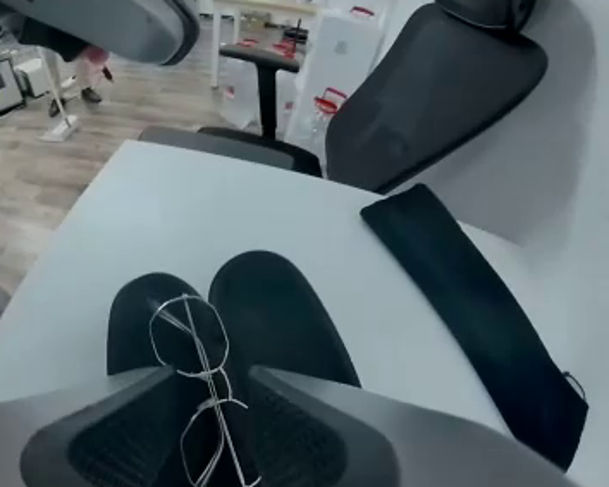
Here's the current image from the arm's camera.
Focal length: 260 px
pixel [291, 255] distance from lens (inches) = 9.2
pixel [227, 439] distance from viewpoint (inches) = 4.8
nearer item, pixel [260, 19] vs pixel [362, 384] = pixel [362, 384]
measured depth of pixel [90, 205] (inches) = 7.2
